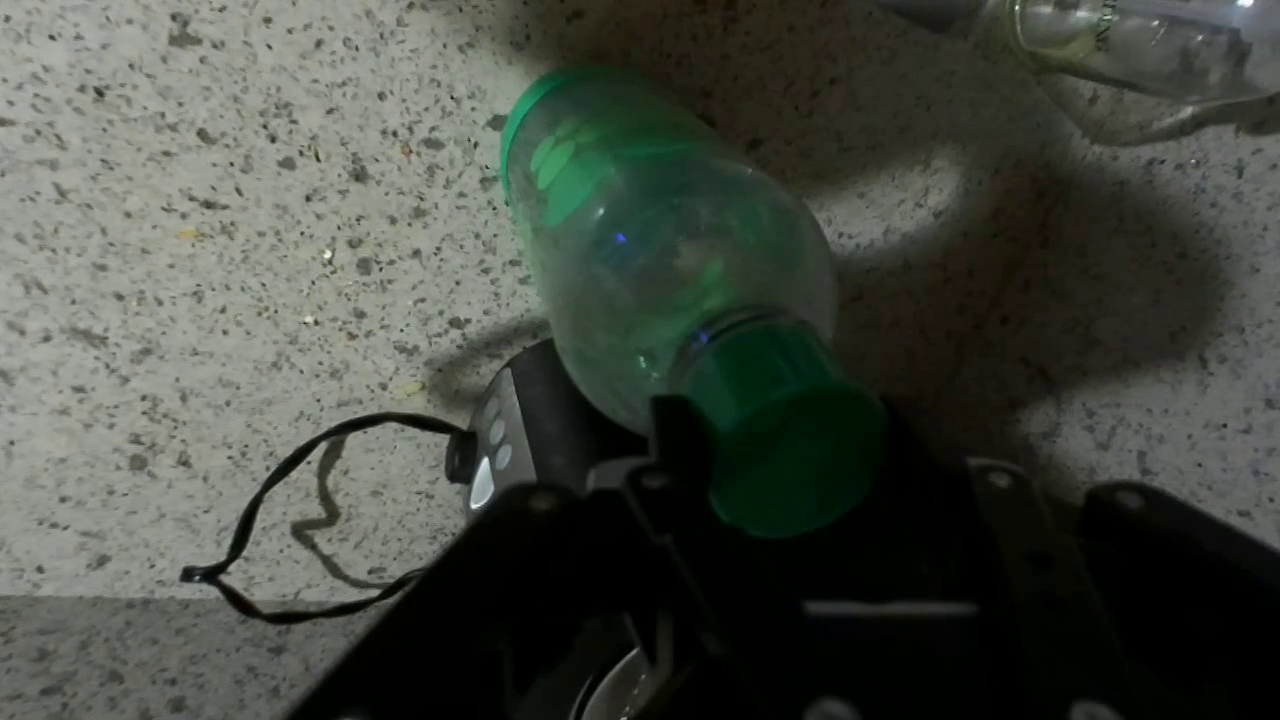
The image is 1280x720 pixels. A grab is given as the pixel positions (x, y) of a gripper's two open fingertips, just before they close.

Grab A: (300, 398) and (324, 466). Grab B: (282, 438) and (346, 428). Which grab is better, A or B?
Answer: A

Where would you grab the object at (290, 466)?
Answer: [[304, 409], [325, 455]]

